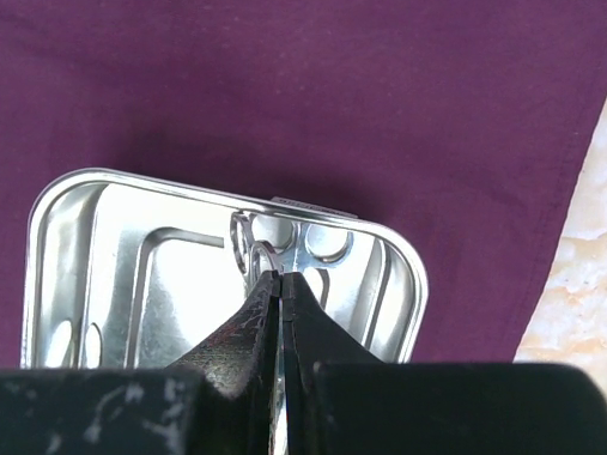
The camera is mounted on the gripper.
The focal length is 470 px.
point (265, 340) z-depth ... 9.1 cm
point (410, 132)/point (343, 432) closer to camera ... point (343, 432)
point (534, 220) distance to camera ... 22.5 cm
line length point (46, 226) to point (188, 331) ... 8.9 cm
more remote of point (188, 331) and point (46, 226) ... point (188, 331)
